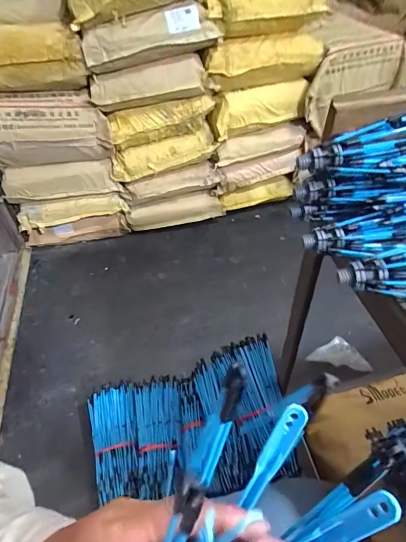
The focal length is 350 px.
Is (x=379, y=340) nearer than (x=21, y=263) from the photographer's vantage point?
Yes

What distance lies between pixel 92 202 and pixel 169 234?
13.33 inches

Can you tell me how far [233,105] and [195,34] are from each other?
0.258 m

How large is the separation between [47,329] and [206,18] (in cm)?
114.1

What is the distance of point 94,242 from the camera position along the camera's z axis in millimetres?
1506

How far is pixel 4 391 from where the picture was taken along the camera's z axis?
1054 millimetres

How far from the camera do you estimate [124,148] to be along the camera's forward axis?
51.21 inches

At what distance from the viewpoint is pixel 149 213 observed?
1489 millimetres

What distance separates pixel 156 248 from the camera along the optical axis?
1.452 m

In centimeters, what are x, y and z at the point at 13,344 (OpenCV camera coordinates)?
(-64.0, 24.8, 117.3)

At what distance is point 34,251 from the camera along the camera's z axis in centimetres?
145.8

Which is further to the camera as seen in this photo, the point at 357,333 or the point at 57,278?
the point at 57,278

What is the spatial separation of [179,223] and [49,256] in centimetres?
56.9

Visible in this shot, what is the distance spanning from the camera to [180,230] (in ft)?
4.998

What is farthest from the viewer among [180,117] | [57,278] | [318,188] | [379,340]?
[57,278]

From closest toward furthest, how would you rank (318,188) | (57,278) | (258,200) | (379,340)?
(318,188), (379,340), (57,278), (258,200)

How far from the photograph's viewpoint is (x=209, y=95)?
48.51 inches

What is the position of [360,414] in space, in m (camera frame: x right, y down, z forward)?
(0.367, 0.334, 0.809)

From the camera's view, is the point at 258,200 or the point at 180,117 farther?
the point at 258,200

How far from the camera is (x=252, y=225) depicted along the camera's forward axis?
59.60 inches

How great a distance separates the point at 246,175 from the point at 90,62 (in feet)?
2.303

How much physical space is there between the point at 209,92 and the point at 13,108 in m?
0.653

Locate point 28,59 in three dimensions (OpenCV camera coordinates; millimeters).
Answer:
(-530, -645, 1058)
